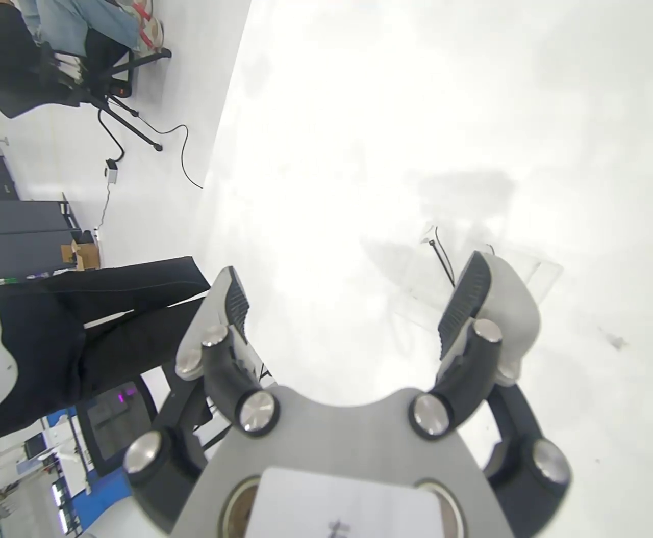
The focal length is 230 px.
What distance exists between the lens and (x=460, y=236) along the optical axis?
0.208 m

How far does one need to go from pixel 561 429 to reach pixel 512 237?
169 millimetres

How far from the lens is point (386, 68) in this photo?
0.717 feet

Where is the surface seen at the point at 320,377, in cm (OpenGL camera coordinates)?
(-3.9, -19.0, -34.2)

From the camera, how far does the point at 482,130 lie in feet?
0.613

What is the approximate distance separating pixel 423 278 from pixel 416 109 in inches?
6.41

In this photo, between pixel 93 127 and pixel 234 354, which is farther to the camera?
pixel 93 127

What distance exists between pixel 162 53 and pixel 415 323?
2.321 m

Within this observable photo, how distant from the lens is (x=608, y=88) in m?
0.147

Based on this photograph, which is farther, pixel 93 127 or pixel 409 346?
pixel 93 127

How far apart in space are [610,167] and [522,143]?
2.16 inches

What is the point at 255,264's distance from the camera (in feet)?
1.240

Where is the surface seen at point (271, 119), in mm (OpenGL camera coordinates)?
(-101, 179, -307)

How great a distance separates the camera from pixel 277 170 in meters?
0.316

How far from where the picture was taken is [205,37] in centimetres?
135.7

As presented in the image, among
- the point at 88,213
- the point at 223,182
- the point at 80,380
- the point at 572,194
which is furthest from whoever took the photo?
the point at 88,213

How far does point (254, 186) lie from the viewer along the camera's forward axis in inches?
13.66
